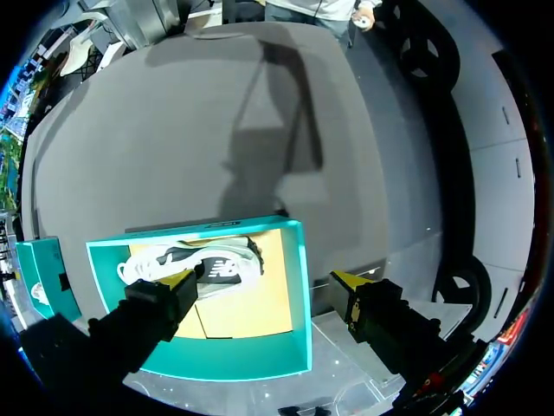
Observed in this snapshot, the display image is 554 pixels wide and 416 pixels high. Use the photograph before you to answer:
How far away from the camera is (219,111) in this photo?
0.357m

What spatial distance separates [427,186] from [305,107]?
0.464 m

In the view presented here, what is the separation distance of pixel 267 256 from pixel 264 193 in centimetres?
12.9

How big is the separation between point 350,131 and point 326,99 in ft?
0.329

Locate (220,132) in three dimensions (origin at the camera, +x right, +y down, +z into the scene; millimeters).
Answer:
(-108, -160, 358)

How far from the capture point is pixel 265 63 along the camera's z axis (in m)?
0.367

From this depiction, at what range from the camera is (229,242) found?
12.98 inches

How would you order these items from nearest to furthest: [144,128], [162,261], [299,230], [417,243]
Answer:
[299,230], [162,261], [144,128], [417,243]

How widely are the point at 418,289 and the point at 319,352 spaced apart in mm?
399

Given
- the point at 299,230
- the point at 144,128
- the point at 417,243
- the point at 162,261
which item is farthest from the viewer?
the point at 417,243

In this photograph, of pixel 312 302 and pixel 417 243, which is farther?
pixel 417 243

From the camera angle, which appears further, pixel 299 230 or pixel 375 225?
pixel 375 225

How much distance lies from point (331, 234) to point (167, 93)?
52.5 cm

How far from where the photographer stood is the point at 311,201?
1.251 ft

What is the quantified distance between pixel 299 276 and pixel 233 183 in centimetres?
22.0

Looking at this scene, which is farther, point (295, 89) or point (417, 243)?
point (417, 243)

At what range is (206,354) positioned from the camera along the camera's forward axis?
0.958 feet

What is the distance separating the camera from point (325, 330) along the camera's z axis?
0.383 m

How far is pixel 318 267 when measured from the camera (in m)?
0.384

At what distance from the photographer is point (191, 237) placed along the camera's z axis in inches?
8.62

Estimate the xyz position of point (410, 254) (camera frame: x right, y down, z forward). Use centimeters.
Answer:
(42.4, 14.2, 42.4)

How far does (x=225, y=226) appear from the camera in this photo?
0.255m

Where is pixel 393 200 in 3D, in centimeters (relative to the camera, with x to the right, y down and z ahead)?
(32.7, -1.8, 41.2)
